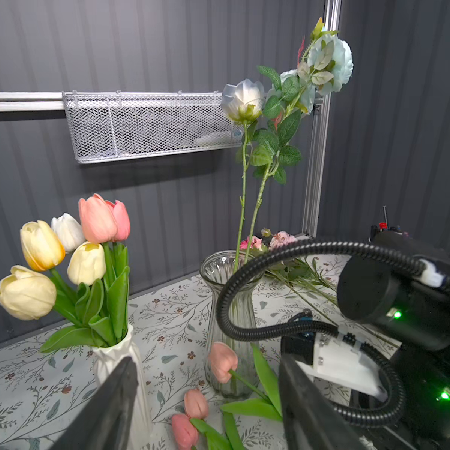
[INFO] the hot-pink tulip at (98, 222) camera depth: 24.7 centimetres
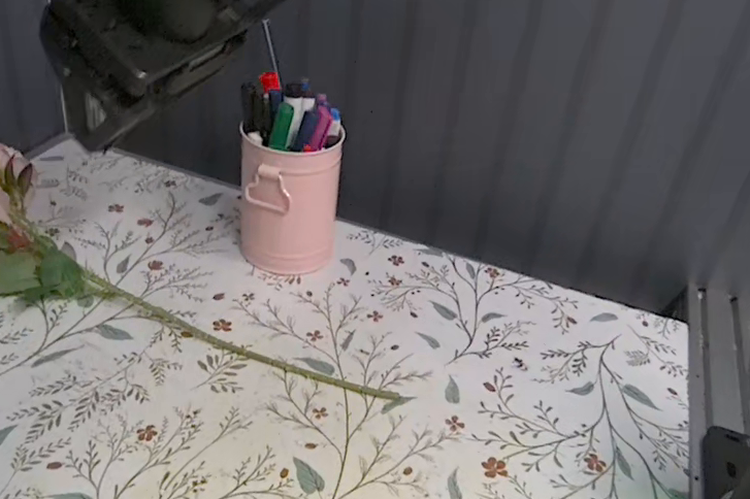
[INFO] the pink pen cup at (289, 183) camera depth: 59.7 centimetres
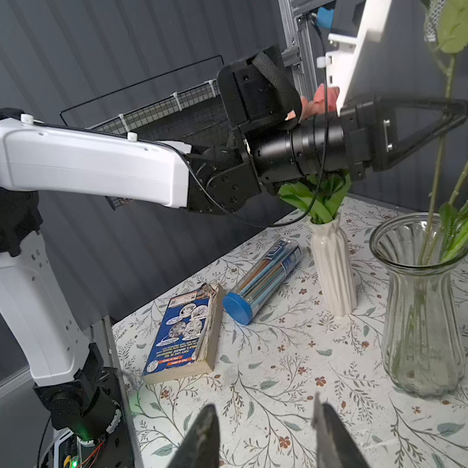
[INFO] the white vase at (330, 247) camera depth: 47.3 centimetres
